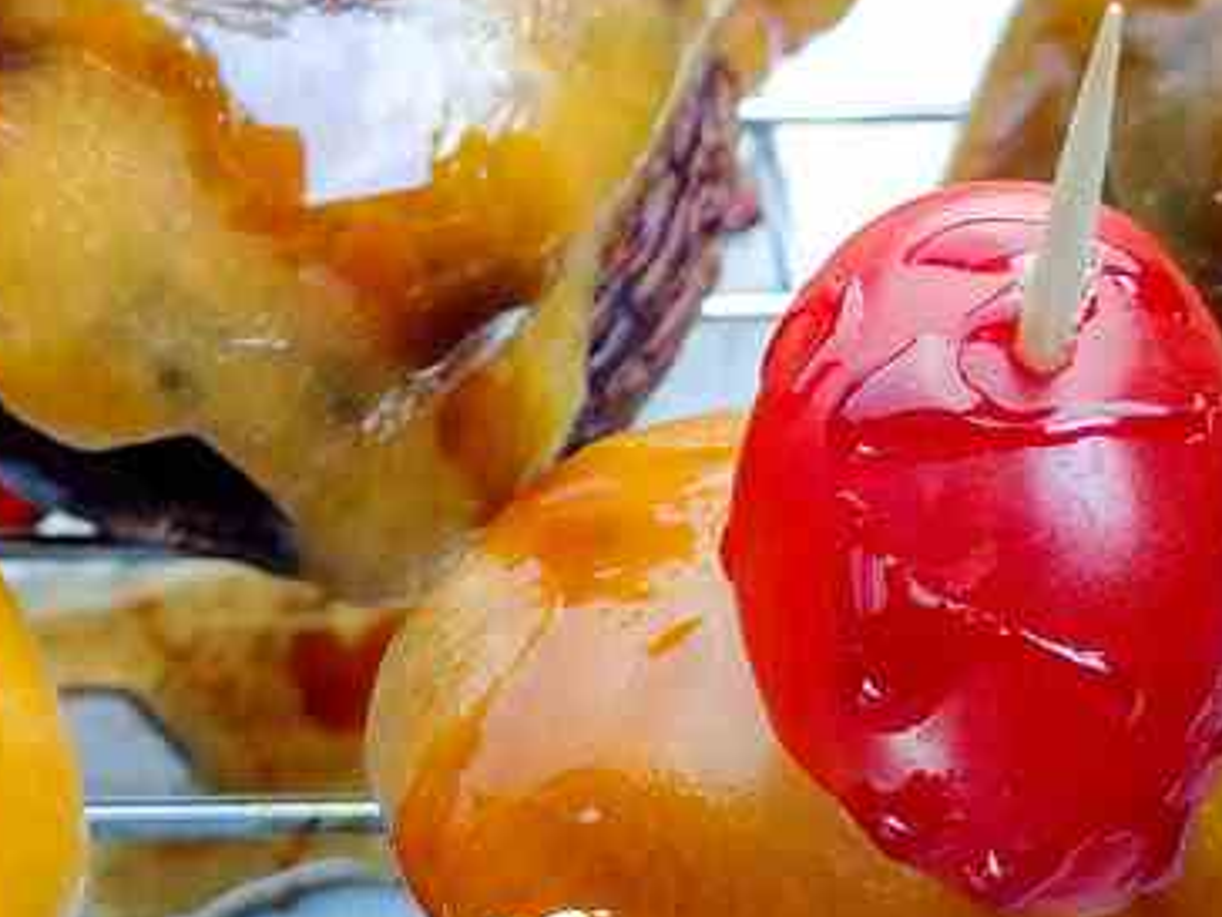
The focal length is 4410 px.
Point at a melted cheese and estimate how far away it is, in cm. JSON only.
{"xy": [229, 122], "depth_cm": 19.1}
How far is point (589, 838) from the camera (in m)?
0.176
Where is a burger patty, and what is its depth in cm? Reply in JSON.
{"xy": [223, 495], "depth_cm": 20.2}
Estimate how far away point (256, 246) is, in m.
0.192
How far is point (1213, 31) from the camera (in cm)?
20.0
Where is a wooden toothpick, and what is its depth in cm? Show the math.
Position in the image: (1072, 213)
Opposite edges: (1039, 371), (1116, 5)
Span in pixels = √((1116 − 1039)² + (371 − 5)²) = 374 px
True span ≈ 1.3 cm
Distance from the camera = focal length × true span / span in pixels = 4410 × 1.3 / 374 = 15.3 cm
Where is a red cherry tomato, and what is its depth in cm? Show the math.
Position in the image: (1008, 555)
Opposite edges: (948, 193), (1075, 911)
Span in pixels = √((1075 − 948)² + (911 − 193)²) = 729 px
True span ≈ 2.7 cm
Distance from the camera = focal length × true span / span in pixels = 4410 × 2.7 / 729 = 16.3 cm
